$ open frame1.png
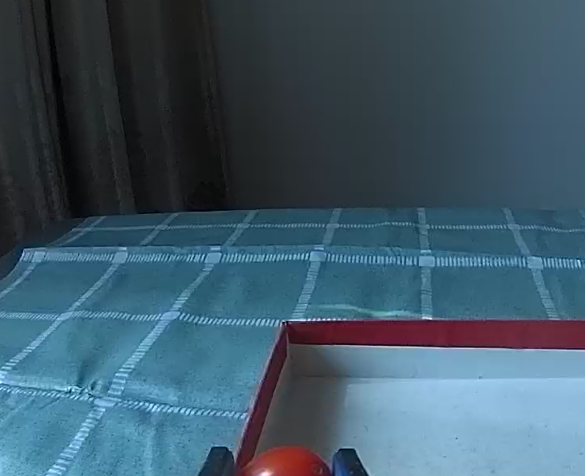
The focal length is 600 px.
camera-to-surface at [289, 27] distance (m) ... 1.199
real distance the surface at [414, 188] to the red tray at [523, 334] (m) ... 0.926
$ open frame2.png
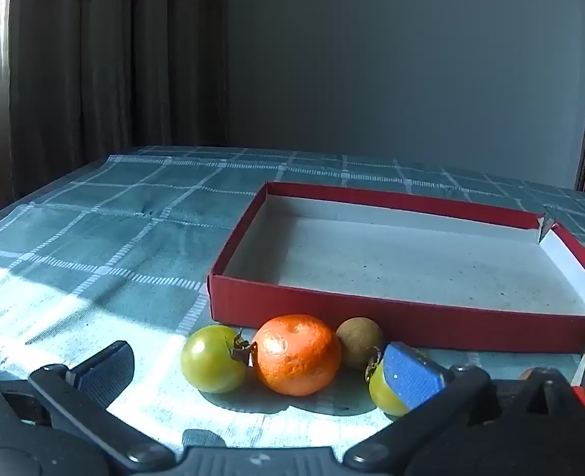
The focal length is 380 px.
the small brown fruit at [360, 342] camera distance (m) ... 0.185
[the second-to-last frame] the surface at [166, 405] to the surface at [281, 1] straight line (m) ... 1.056
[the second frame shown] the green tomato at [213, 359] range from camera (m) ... 0.164
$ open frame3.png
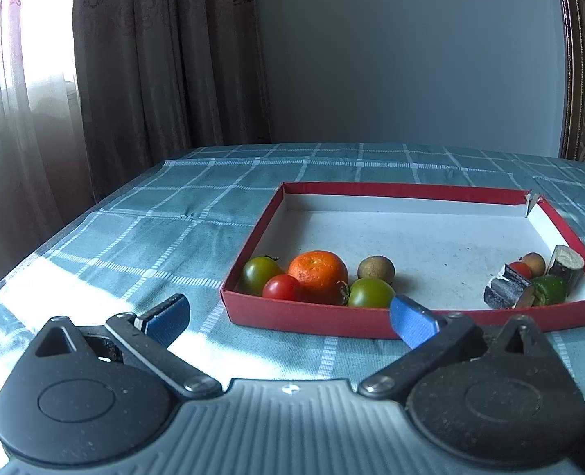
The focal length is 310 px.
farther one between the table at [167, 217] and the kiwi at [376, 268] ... table
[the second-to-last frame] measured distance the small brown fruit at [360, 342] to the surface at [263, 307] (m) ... 0.057
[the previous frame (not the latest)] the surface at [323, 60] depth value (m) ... 1.151
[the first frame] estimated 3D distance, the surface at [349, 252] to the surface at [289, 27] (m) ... 0.843
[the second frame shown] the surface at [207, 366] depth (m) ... 0.163
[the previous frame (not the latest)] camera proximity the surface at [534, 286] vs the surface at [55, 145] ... surface at [534, 286]
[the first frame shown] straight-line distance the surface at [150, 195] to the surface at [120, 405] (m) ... 0.906
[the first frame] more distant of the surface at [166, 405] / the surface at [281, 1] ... surface at [281, 1]
